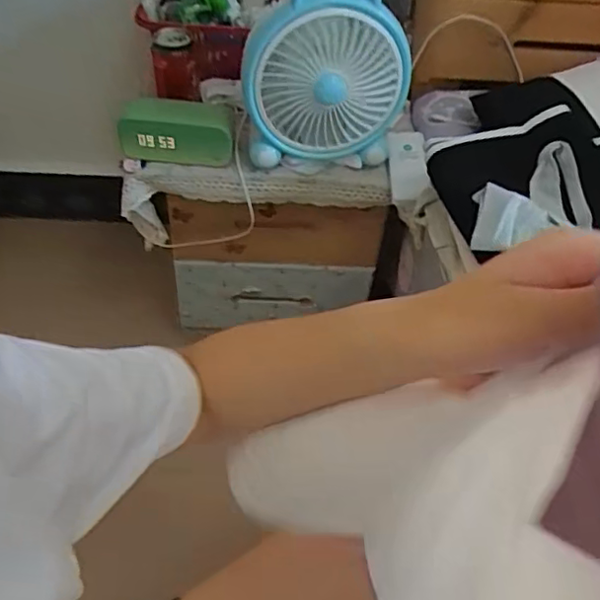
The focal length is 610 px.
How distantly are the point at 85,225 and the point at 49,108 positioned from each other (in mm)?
244

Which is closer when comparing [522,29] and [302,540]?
[302,540]

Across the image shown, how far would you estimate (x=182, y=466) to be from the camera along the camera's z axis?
91.6cm

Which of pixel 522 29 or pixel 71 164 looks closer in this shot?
pixel 522 29

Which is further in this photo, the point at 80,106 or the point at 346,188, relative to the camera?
the point at 80,106

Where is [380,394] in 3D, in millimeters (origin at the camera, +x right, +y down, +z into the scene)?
(45, 53, 342)

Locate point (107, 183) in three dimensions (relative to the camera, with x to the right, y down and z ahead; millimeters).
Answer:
(-380, -230, 1207)

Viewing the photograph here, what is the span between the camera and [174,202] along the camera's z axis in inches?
34.75

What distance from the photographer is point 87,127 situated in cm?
113.6

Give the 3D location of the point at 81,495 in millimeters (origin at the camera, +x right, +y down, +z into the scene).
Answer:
(-122, 110, 343)

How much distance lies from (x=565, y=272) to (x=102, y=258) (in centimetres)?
119.0

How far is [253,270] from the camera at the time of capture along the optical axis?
1016 millimetres

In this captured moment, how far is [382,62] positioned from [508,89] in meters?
0.255

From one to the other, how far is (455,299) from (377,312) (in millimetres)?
52

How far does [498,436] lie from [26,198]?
118.1 cm

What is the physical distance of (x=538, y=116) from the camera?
73.0 centimetres

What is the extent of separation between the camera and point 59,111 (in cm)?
112.6

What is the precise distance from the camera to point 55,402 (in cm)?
30.8

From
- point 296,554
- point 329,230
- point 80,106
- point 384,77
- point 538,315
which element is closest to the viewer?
point 538,315

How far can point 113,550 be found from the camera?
36.14 inches

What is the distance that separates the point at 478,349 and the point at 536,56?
821mm

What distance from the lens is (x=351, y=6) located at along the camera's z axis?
0.691 meters

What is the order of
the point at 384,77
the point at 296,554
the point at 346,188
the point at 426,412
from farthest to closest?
the point at 346,188
the point at 384,77
the point at 296,554
the point at 426,412
